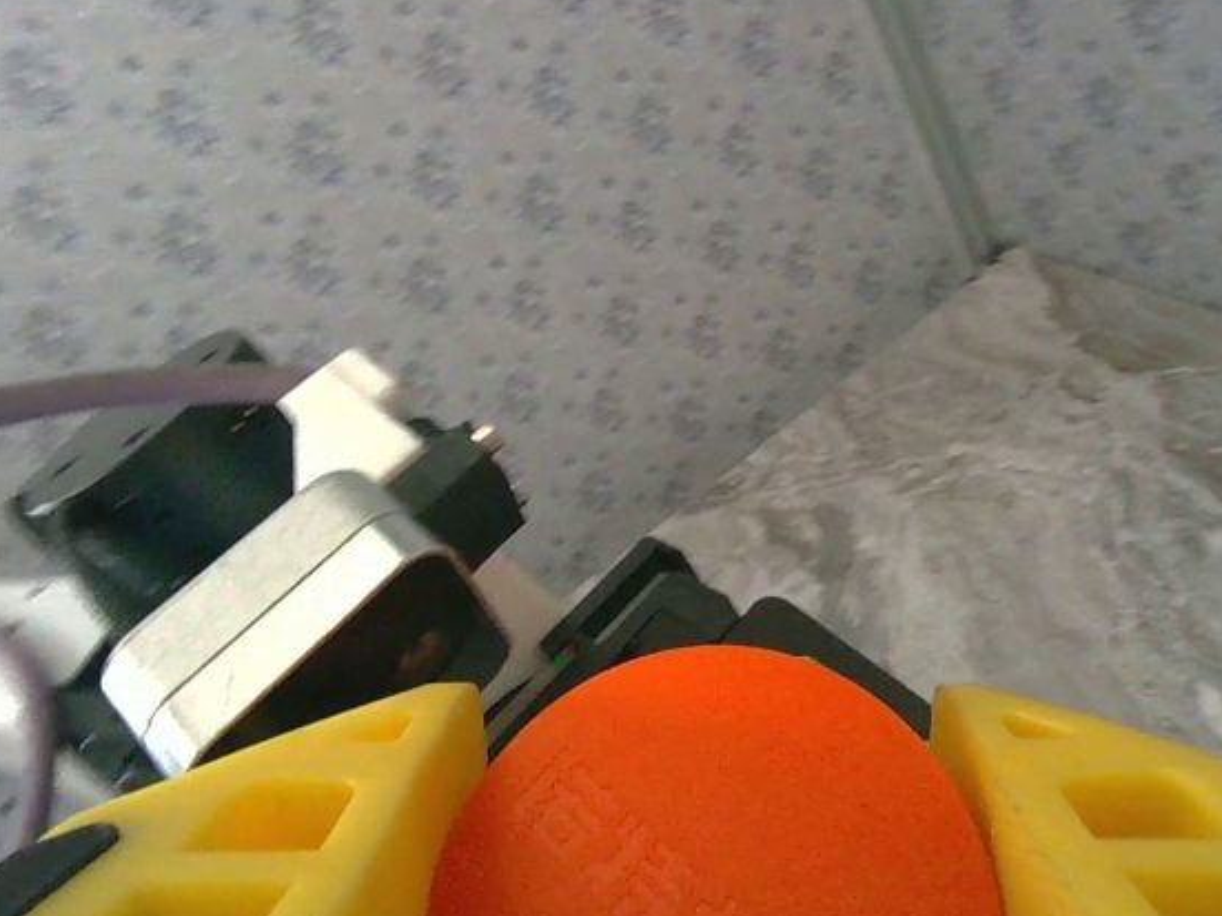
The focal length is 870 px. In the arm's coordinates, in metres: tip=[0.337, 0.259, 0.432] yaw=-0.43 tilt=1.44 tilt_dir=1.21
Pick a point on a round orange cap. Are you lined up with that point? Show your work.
Round orange cap: at (721, 799)
Spot straight below the gripper: (709, 728)
Gap right in the image ≈ 0.008 m
Gap up in the image ≈ -0.017 m
Image right, in the arm's axes = (cos(yaw), sin(yaw)) = (cos(-0.43), sin(-0.43)) = (0.909, -0.417)
Image up, in the arm's axes = (-sin(yaw), cos(yaw)) = (0.417, 0.909)
Move = gap right · image right + gap up · image up = 0.008 · (0.909, -0.417) + (-0.017) · (0.417, 0.909) = (0.000, -0.019) m
Goal = tip + move = (0.337, 0.259) + (0.000, -0.019) = (0.337, 0.240) m
Distance to move = √(0.000² + (-0.019)²) = 0.019 m
Lined up (within 0.02 m)? 0.019 < 0.02, so yes
